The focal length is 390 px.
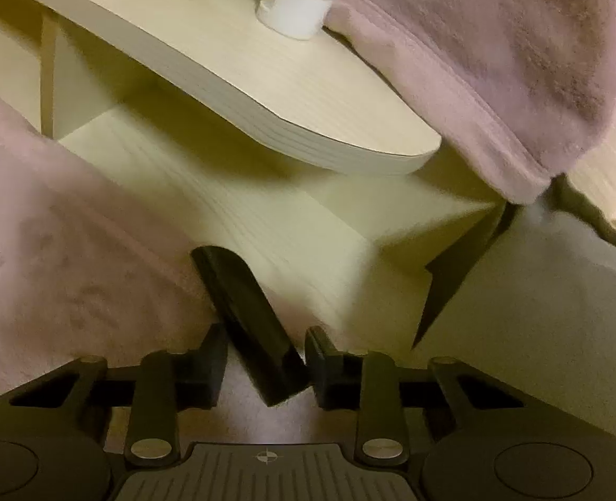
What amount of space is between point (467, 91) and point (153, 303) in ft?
0.54

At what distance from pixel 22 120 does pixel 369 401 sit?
0.22 metres

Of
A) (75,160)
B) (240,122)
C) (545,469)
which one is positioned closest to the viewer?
(545,469)

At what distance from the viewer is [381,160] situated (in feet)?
0.44

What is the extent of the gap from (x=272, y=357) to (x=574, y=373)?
0.11 m

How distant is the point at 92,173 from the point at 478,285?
0.19m

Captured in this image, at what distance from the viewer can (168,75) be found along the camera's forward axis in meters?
0.11

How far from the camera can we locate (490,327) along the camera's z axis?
0.464 feet

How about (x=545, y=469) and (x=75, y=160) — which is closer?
(x=545, y=469)

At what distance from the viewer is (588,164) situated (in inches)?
6.90

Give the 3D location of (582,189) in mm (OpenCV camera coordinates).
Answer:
(147, -30, 170)

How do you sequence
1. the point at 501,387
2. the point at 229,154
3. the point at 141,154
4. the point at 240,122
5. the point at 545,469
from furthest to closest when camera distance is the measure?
the point at 229,154 > the point at 141,154 > the point at 240,122 > the point at 501,387 > the point at 545,469

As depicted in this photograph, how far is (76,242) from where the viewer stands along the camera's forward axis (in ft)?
0.50

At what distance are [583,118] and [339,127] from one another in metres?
0.12

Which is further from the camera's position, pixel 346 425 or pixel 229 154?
pixel 229 154

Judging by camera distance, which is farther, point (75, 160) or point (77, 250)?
point (75, 160)

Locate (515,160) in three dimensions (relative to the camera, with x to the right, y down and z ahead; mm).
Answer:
(98, -40, 162)

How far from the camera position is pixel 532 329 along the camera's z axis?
4.85 inches

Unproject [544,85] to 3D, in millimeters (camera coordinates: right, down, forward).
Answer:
(106, -69, 139)

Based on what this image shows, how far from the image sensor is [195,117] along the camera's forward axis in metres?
0.24

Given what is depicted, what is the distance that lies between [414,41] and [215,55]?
8.9 cm

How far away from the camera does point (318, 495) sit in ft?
0.15

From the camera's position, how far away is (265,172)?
0.24 meters
